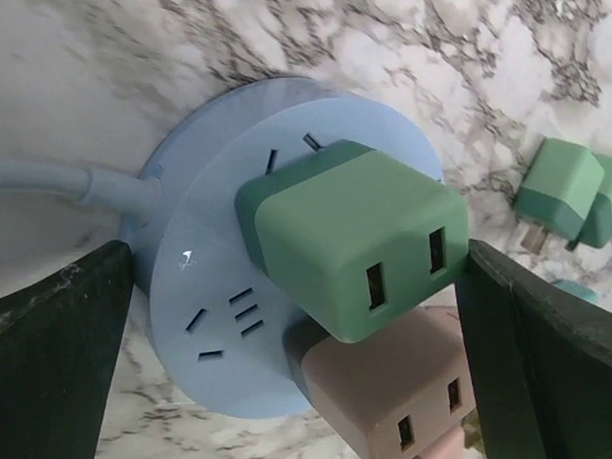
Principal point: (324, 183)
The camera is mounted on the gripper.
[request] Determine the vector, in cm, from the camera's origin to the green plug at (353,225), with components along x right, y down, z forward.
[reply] (0.6, 0.9, 12.1)
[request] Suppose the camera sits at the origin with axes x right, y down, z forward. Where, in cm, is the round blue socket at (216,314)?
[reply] (-3.0, 3.6, 15.3)
